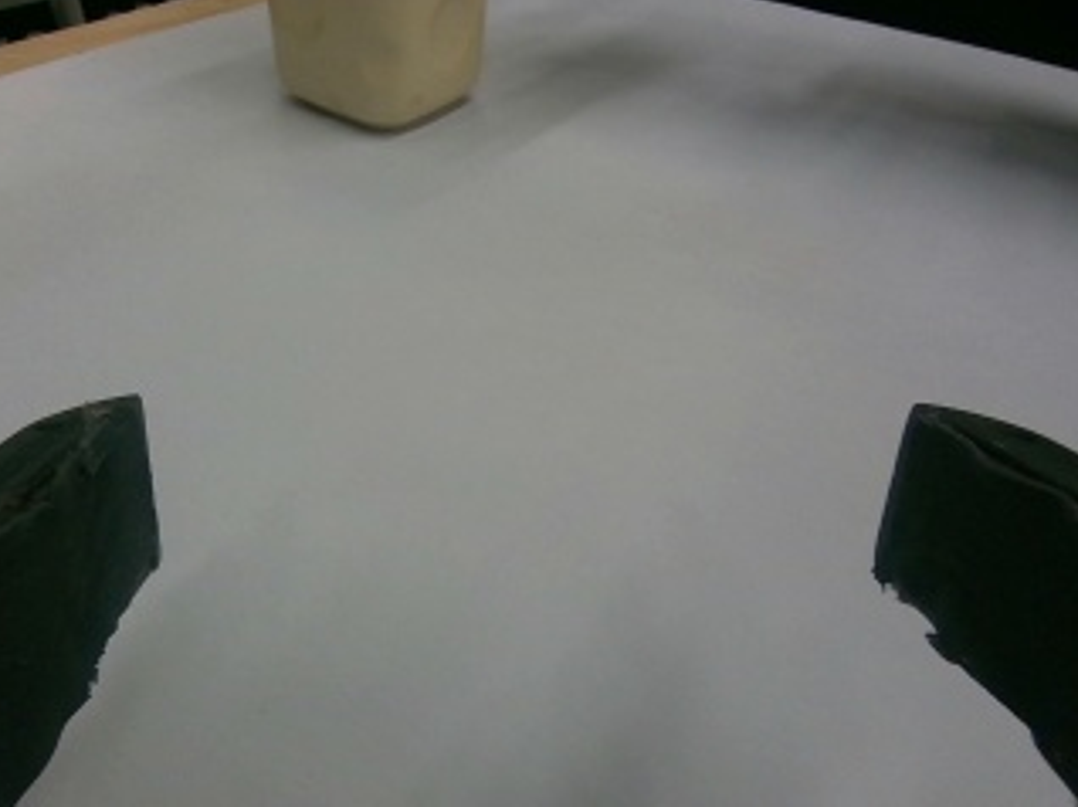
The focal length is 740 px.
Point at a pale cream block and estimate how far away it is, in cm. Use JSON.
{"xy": [381, 52], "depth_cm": 31.6}
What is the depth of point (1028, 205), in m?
0.333
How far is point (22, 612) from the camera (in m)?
0.066
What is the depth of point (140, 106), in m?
0.354
